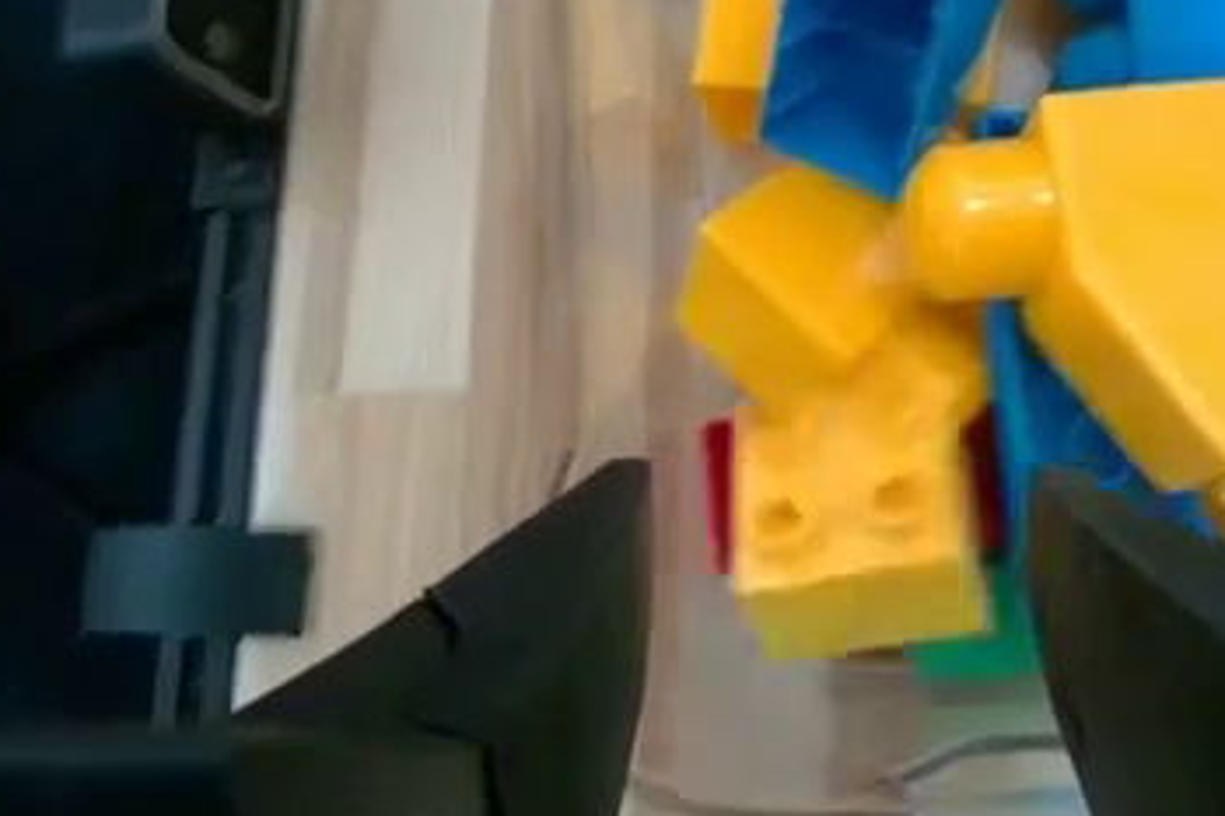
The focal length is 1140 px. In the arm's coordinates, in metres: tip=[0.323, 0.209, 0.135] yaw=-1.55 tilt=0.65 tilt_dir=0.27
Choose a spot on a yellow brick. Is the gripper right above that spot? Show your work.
Yellow brick: at (855, 502)
Where the gripper would land: (895, 561)
Gap right in the picture ~ -0.007 m
Gap up in the picture ~ 0.011 m
Picture right, in the arm's axes = (cos(yaw), sin(yaw)) = (cos(-1.55), sin(-1.55)) = (0.021, -1.000)
Picture up, in the arm's axes = (-sin(yaw), cos(yaw)) = (1.000, 0.021)
Move = gap right * picture right + gap up * picture up = -0.007 * (0.021, -1.000) + 0.011 * (1.000, 0.021) = (0.011, 0.007) m
New position = tip + move = (0.323, 0.209) + (0.011, 0.007) = (0.334, 0.216) m
Length of the move = sqrt(0.011**2 + 0.007**2) = 0.013 m
Lined up (within 0.02 m)? 0.013 < 0.02, so yes
